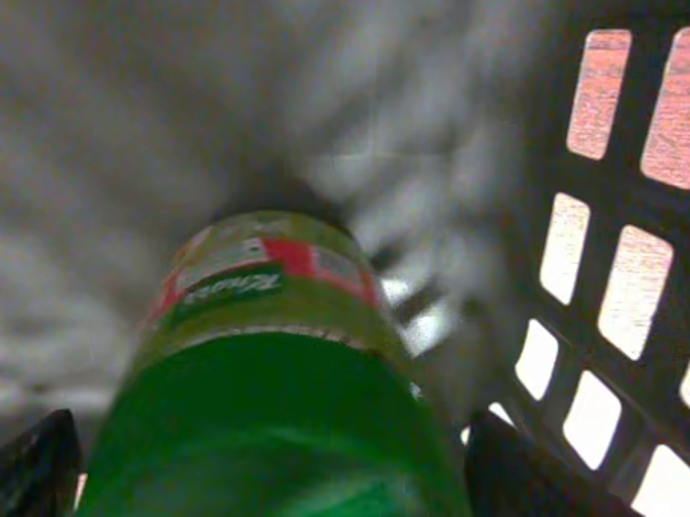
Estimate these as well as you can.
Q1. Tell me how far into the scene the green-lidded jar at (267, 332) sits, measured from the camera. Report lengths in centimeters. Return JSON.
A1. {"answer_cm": 8.6}

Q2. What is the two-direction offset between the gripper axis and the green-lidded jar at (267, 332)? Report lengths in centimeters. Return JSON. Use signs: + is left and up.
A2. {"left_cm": 0.2, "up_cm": 2.3}

